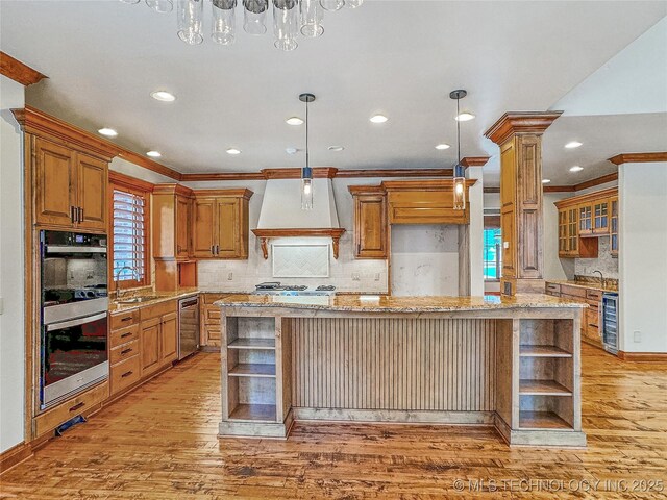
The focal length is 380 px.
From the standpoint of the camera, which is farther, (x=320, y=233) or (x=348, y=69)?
(x=320, y=233)

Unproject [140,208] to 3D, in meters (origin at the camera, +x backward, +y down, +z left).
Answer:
(-5.30, -0.57, 2.68)

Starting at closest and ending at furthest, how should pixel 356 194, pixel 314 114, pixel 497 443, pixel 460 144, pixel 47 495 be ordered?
pixel 47 495, pixel 497 443, pixel 314 114, pixel 460 144, pixel 356 194

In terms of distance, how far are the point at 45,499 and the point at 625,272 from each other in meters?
6.39

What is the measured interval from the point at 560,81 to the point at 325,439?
10.3ft

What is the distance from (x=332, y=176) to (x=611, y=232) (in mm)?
4261

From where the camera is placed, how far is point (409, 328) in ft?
10.5

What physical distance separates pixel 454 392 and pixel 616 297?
357 centimetres

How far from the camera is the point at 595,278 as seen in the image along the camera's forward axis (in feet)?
21.8

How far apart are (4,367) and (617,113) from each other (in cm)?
513

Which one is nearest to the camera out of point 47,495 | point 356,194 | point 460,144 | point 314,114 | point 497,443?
point 47,495

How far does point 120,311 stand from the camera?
3688 mm

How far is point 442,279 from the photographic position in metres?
5.80

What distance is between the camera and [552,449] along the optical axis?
9.16ft

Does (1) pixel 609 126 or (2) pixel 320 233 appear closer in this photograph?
(1) pixel 609 126

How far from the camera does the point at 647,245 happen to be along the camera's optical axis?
16.6 ft

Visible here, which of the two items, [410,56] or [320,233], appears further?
[320,233]

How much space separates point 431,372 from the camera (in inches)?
126

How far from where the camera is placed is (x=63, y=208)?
2949 mm

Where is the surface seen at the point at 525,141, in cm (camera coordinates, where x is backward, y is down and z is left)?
(-344, -98, -173)

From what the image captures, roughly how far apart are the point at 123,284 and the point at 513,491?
4.67 metres

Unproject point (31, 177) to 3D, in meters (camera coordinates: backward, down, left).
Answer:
(-2.69, -0.51, 2.12)

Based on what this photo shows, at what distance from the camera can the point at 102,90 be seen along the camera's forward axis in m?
2.93
